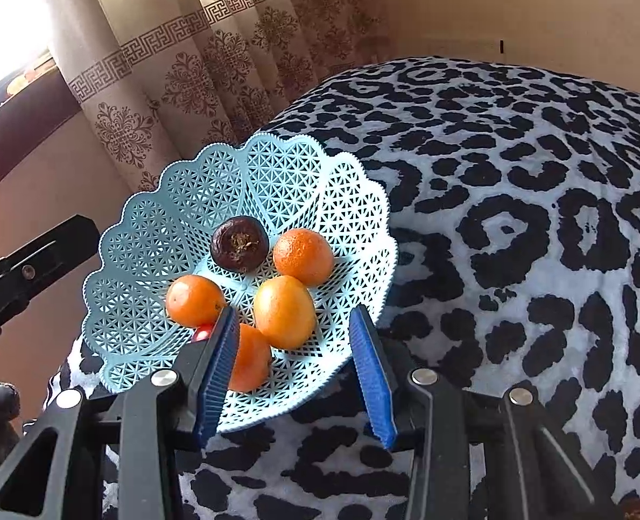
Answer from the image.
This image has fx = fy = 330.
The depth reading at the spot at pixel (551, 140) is 24.5 cm.
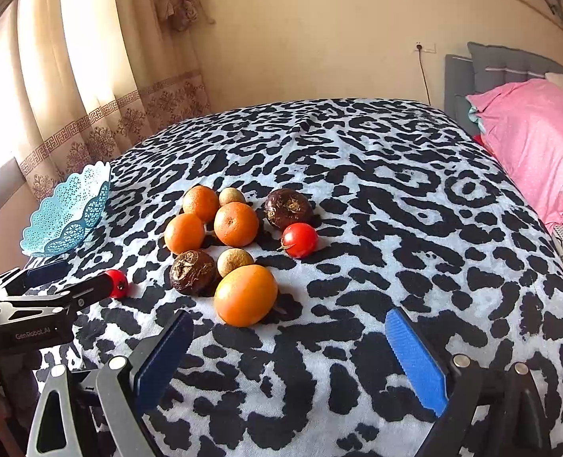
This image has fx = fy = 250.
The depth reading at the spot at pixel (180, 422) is 10.5 cm.
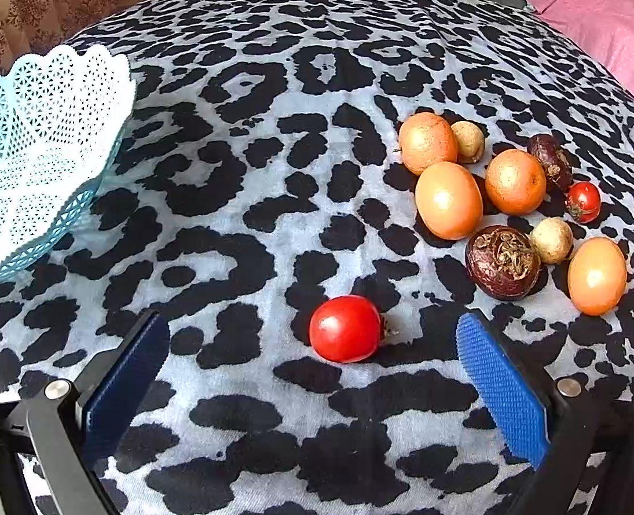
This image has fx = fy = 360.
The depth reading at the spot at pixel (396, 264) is 17.5 cm.
